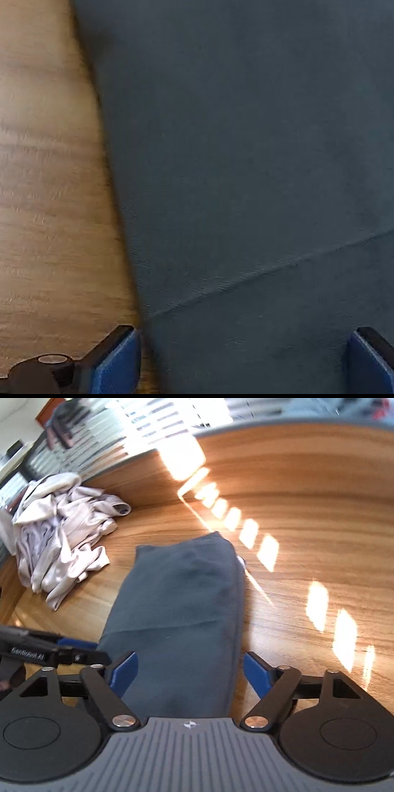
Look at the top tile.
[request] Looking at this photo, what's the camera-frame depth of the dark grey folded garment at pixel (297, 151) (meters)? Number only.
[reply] 0.201
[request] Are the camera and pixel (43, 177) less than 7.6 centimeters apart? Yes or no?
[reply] no
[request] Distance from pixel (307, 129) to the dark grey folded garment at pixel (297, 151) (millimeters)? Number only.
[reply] 12
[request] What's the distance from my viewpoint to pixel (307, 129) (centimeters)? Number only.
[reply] 20.6
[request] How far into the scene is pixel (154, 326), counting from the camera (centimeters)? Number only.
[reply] 17.1
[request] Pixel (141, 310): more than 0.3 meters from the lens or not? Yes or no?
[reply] no
